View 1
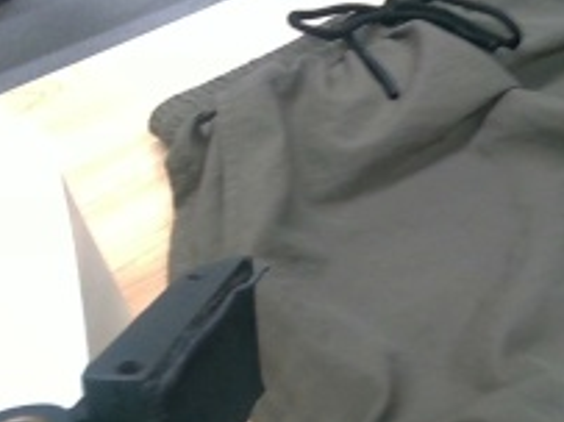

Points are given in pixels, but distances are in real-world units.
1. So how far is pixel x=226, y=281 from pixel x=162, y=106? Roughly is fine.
262 mm.
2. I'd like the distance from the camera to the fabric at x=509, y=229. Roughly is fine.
268 mm.
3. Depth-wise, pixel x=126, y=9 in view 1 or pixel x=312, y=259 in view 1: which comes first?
Pixel x=312, y=259 in view 1.
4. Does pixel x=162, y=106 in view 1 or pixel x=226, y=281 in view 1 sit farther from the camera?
Pixel x=162, y=106 in view 1.
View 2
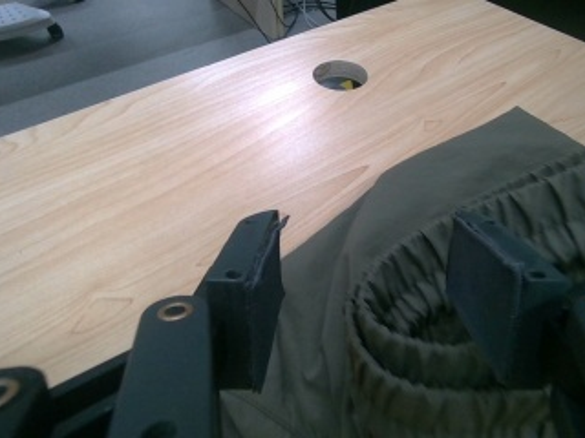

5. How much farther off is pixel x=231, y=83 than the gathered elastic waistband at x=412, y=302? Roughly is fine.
187 mm.
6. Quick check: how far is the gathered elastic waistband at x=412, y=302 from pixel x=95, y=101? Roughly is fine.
1444 mm.
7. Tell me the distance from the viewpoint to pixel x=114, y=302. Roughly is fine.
219 mm.
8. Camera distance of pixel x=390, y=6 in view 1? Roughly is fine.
361 mm.
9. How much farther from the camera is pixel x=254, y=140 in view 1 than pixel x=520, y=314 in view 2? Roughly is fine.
206 mm.
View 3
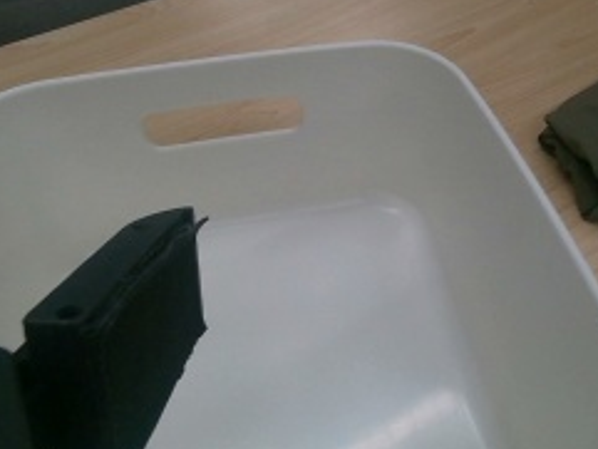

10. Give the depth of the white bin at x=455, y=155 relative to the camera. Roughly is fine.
226 mm.
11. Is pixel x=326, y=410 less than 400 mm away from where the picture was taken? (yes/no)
Yes.
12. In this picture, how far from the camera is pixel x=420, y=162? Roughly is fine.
262 mm.
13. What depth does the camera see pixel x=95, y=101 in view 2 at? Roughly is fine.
1357 mm.
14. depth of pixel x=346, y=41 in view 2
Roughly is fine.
395 mm.
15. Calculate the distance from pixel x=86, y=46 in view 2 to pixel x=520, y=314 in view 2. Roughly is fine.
1856 mm.
